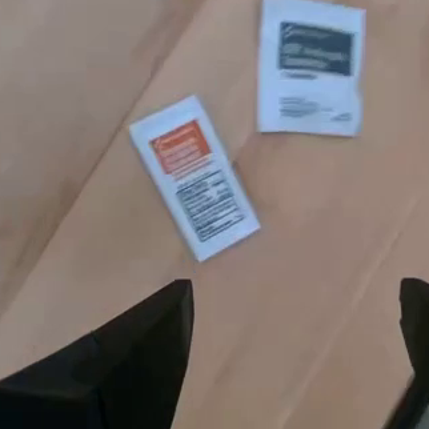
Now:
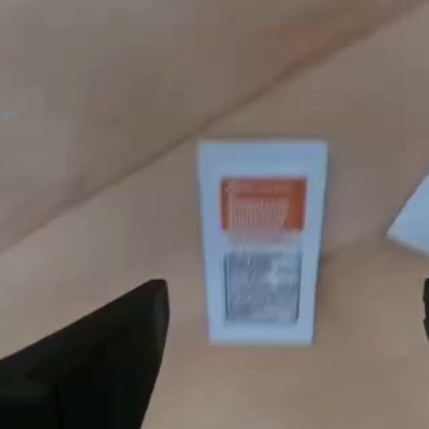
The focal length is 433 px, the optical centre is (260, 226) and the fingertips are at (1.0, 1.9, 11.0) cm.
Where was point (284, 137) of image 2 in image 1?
[172, 102]
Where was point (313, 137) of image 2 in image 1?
[187, 95]
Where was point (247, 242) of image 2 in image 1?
[185, 175]
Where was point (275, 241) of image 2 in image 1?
[200, 167]
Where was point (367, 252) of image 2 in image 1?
[255, 146]
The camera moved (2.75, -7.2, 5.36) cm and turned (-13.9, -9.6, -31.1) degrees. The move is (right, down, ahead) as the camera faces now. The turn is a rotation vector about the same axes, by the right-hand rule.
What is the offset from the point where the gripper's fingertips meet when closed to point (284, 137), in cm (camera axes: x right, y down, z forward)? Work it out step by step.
Match in image 1: (172, 102)
Lens distortion: small
With the camera's turn undone = (172, 102) rotated by (13.9, 9.6, 31.1) degrees = (351, -28)
Parallax in y = -28 - 137 = -165 px
Pixels from centre = -28 - 226 = -254 px
Depth = (focal length * move down - pixels from centre * move ahead) / parallax = (433 * (-7.2) - (-254) * 5.36) / (-165) = (-3117.6 - (-1361.44)) / (-165) = -1756.16 / (-165) = 10.6 cm
Right of the camera = (x - centre x) * depth / focal length = (284 - 260) * 10.6 / 433 = 0.6 cm
Down from the camera = (y - centre y) * depth / focal length = (137 - 226) * 10.6 / 433 = -2.2 cm
From the fingertips = (right, down, depth) - fingertips = (0.6, -2.2, 10.6) - (1.0, 1.9, 11.0) = (-0.4, -4.1, -0.4) cm
Between the fingers? no
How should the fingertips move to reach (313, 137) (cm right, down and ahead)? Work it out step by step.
Match in image 1: (187, 95)
Lens distortion: small
With the camera's turn undone = (187, 95) rotated by (13.9, 9.6, 31.1) degrees = (370, -28)
Parallax in y = -28 - 137 = -165 px
Pixels from centre = -28 - 226 = -254 px
Depth = (focal length * move down - pixels from centre * move ahead) / parallax = (433 * (-7.2) - (-254) * 5.36) / (-165) = (-3117.6 - (-1361.44)) / (-165) = -1756.16 / (-165) = 10.6 cm
Right of the camera = (x - centre x) * depth / focal length = (313 - 260) * 10.6 / 433 = 1.3 cm
Down from the camera = (y - centre y) * depth / focal length = (137 - 226) * 10.6 / 433 = -2.2 cm
From the fingertips = (right, down, depth) - fingertips = (1.3, -2.2, 10.6) - (1.0, 1.9, 11.0) = (0.3, -4.1, -0.4) cm
Between the fingers? no
